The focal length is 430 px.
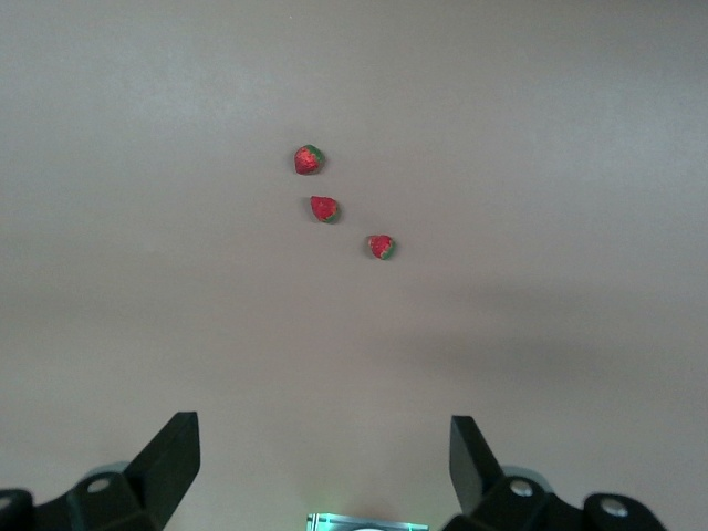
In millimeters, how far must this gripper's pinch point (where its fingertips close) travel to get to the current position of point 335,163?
440

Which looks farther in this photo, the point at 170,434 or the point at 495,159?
the point at 495,159

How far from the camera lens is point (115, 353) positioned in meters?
0.619

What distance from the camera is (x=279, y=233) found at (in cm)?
57.9

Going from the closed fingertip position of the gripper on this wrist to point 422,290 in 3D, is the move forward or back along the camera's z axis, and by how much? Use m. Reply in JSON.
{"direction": "forward", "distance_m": 0.431}

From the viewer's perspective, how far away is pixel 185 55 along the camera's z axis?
52.8cm

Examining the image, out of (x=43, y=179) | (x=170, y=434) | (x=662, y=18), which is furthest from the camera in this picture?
(x=43, y=179)

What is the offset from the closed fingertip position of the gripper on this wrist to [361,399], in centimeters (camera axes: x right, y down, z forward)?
(1.7, 13.7, 47.0)

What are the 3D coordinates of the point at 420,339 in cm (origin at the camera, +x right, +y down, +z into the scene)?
(9.1, 10.2, 61.1)

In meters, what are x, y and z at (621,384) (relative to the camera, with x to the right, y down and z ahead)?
(0.389, 0.173, 0.624)

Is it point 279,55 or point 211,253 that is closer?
point 279,55

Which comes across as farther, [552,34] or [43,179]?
[43,179]

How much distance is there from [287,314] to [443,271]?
0.740 feet

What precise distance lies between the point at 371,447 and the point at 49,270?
53.0 cm

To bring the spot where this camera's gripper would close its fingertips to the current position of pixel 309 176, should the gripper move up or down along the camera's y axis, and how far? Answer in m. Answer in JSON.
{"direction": "up", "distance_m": 0.179}

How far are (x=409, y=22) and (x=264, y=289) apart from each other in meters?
0.389

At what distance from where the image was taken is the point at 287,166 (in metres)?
0.559

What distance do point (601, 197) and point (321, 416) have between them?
49.8cm

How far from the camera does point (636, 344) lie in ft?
2.000

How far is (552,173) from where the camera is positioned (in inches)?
21.93

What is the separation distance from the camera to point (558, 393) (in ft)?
2.061

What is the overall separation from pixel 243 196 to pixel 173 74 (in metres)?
0.172

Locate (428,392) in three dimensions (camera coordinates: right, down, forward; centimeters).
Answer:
(10.6, 18.4, 63.0)

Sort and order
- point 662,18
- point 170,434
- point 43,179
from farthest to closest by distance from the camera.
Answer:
point 43,179
point 662,18
point 170,434

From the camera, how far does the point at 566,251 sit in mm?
580

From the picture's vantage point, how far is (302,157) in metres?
0.535

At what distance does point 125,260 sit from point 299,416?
33.4 centimetres
